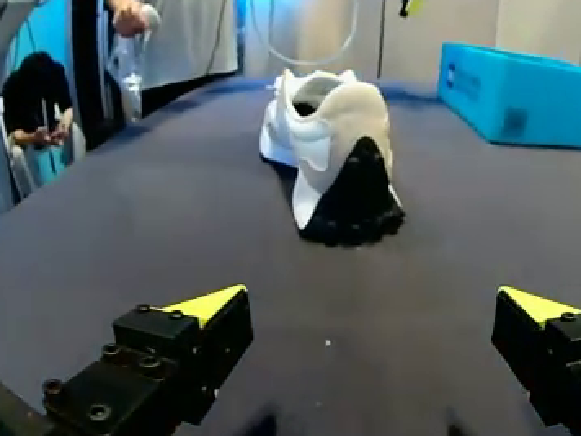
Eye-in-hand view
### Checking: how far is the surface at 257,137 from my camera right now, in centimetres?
50.5 centimetres

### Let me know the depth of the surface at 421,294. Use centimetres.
21.7 centimetres

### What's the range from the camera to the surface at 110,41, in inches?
91.1 inches

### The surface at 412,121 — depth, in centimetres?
56.7 centimetres

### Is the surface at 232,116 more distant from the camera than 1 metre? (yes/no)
No

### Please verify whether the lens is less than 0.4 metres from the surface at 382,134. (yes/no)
Yes

